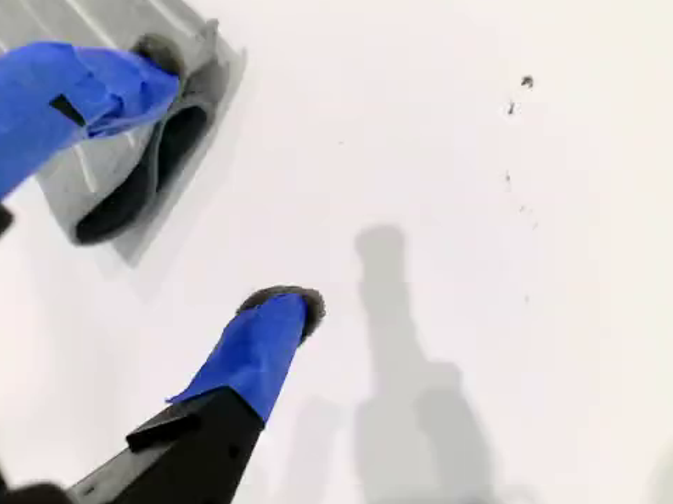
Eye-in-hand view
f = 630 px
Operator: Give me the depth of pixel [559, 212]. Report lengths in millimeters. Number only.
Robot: 184
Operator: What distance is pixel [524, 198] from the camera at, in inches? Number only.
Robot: 7.5
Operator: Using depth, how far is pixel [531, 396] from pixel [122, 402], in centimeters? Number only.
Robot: 19.5
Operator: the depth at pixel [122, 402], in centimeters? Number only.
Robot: 30.1
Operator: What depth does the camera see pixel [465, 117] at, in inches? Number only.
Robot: 7.8
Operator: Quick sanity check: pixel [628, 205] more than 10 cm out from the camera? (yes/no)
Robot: Yes.
